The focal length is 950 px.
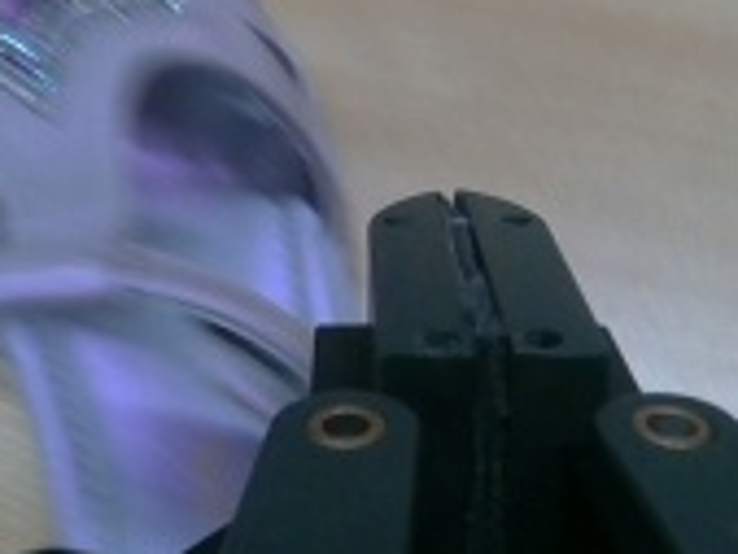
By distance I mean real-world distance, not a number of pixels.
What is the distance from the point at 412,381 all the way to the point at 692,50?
13.1 centimetres

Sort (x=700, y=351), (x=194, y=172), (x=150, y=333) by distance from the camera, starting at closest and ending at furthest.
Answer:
(x=150, y=333) → (x=194, y=172) → (x=700, y=351)

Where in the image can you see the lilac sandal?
(102, 237)

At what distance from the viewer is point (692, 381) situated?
158mm

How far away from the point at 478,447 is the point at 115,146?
71 millimetres

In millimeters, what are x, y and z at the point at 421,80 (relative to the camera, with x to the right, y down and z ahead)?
(11, -39, 187)

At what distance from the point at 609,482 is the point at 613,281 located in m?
0.102

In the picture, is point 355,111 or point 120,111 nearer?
point 120,111

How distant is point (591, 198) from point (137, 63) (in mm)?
86

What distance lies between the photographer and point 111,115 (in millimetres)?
128

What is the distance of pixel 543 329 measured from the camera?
83mm

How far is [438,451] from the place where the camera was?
8.1 cm

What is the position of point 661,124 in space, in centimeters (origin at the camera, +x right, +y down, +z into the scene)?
(5.5, -2.9, 17.8)

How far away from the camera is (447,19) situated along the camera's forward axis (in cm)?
19.3

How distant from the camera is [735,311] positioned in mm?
162

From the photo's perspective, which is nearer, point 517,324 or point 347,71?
point 517,324

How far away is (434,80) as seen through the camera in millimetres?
187

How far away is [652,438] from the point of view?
7.1cm
